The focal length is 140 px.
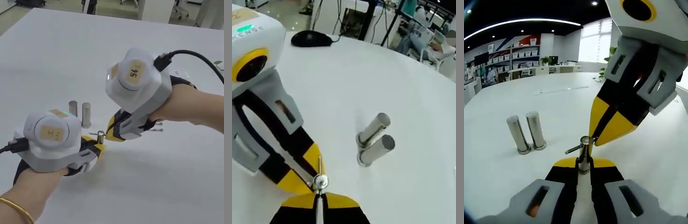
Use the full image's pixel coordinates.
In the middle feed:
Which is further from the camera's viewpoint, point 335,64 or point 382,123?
point 335,64

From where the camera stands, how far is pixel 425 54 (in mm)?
1689

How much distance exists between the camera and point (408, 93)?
344 millimetres

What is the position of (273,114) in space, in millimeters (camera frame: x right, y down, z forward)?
(-63, 1, 115)

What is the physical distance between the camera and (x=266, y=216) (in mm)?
113

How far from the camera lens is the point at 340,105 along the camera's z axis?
24.6cm

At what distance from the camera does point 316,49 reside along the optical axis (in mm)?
337

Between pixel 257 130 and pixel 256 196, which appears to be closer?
pixel 256 196

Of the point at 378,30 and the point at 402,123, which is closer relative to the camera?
the point at 402,123

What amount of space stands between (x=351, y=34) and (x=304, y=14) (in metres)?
1.409

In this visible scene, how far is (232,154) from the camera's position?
79 millimetres

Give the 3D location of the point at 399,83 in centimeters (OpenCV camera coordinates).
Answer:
(15.2, -8.0, 35.6)

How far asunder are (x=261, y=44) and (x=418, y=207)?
290 mm

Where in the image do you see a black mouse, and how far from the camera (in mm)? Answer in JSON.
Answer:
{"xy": [312, 37], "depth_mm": 322}

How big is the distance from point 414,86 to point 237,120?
426 millimetres

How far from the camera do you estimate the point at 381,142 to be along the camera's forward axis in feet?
0.493

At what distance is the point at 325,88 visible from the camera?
25.9 cm

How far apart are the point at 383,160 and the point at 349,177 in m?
0.066
